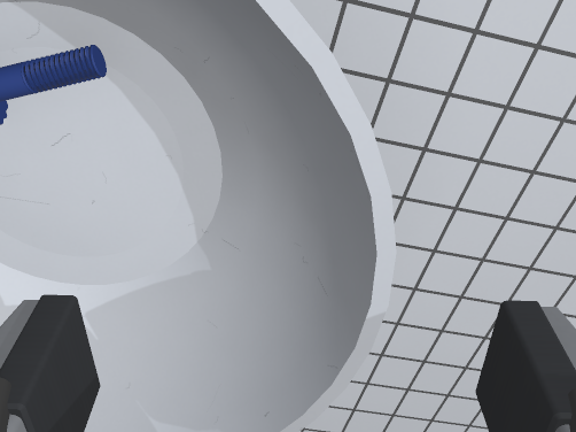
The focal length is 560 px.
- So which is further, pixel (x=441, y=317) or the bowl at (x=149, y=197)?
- Pixel (x=441, y=317).
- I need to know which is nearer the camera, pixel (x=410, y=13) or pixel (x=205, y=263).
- Pixel (x=410, y=13).
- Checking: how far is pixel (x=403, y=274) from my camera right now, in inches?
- ~5.8 in.
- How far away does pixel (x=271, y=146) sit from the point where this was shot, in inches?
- ~4.2 in.
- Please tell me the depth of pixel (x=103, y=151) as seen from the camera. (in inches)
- ~4.7 in.
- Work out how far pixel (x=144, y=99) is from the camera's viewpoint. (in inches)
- ~4.4 in.
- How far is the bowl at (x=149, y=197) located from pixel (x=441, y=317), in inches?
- ~3.4 in.
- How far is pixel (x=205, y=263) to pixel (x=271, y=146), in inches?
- ~1.5 in.
